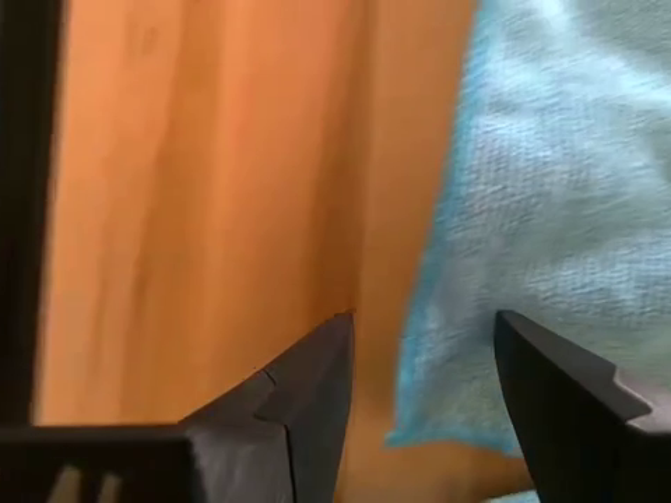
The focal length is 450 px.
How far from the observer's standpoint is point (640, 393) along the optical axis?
6.2cm

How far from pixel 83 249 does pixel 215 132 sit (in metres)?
0.05

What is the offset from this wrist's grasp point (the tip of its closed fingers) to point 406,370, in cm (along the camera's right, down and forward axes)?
(-0.5, 1.1, 0.4)

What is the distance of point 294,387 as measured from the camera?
69mm

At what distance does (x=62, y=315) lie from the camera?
13.7cm

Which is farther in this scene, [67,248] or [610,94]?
[67,248]

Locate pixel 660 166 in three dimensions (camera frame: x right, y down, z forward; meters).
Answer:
(0.078, -0.020, 0.101)

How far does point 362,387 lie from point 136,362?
0.208ft

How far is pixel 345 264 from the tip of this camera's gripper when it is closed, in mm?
27

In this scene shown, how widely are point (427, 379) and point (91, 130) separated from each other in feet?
0.38

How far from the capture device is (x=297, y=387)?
69 millimetres

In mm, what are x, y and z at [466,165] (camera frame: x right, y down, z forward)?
(31, -20, 106)

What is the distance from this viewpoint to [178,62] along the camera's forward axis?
131 millimetres

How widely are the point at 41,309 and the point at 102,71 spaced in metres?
0.07

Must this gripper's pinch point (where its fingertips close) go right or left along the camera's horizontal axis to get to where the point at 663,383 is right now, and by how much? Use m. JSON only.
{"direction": "right", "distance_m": 0.057}

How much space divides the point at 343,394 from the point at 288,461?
0.03 m

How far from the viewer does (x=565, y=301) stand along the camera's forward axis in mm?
105

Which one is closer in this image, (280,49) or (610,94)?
(610,94)

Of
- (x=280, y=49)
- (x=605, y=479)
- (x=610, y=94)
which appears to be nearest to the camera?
(x=605, y=479)

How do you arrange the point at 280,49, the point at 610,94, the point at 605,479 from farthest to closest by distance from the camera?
the point at 280,49 > the point at 610,94 > the point at 605,479

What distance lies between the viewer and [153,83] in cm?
13.2

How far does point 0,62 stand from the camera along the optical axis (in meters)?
0.14

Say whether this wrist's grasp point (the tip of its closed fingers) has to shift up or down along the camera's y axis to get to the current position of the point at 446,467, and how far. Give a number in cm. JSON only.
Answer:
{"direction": "down", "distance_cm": 3.6}

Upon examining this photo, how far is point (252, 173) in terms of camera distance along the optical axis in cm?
12.5

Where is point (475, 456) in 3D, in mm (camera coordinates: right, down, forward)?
(35, 52, 111)

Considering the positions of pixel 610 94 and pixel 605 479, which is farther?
pixel 610 94
